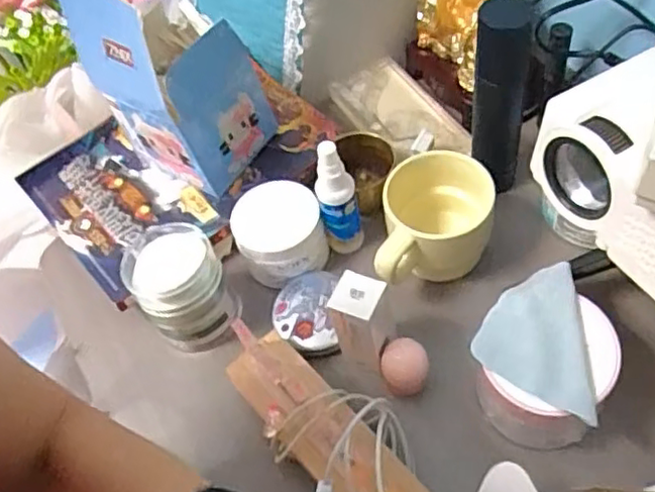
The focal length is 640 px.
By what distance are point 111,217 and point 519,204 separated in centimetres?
35.1

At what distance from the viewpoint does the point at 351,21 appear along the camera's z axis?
611 mm

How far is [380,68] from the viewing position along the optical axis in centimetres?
65.3

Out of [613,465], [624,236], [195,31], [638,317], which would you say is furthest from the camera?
[195,31]

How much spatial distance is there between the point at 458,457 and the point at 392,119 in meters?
0.319

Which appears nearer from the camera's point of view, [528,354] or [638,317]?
[528,354]

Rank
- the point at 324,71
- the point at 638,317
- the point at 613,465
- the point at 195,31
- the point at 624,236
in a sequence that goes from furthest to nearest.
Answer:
the point at 324,71 → the point at 195,31 → the point at 638,317 → the point at 613,465 → the point at 624,236

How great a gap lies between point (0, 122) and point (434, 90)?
0.426 m

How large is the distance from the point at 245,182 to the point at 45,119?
0.242 meters

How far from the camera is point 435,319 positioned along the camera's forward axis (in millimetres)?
504

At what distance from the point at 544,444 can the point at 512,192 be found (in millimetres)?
228

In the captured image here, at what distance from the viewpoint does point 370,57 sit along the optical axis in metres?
0.645

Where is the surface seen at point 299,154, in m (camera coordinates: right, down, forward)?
(-0.023, -0.083, 0.577)

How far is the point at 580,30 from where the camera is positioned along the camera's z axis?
0.504m

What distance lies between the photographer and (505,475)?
1.215 feet

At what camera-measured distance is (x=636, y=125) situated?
361 millimetres

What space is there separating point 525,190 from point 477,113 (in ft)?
0.276

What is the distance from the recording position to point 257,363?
1.506 feet

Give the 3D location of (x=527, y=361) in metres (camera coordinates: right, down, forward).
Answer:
(0.129, 0.074, 0.400)

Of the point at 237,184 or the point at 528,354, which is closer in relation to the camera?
the point at 528,354

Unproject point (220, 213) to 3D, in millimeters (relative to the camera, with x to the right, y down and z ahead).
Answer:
(-87, -28, 558)

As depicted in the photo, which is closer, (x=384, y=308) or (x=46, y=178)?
(x=384, y=308)

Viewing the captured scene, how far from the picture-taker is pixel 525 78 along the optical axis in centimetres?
52.1
